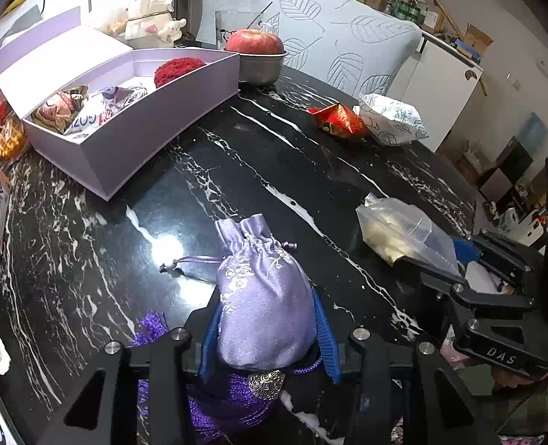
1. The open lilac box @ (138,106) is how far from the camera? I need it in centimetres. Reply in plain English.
Seen from the camera, the open lilac box @ (138,106) lies at a depth of 13.7 centimeters.
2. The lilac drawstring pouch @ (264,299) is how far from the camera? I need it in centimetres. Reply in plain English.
Seen from the camera, the lilac drawstring pouch @ (264,299) lies at a depth of 8.8 centimeters.
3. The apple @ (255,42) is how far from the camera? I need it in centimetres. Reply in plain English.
Seen from the camera, the apple @ (255,42) lies at a depth of 22.3 centimeters.
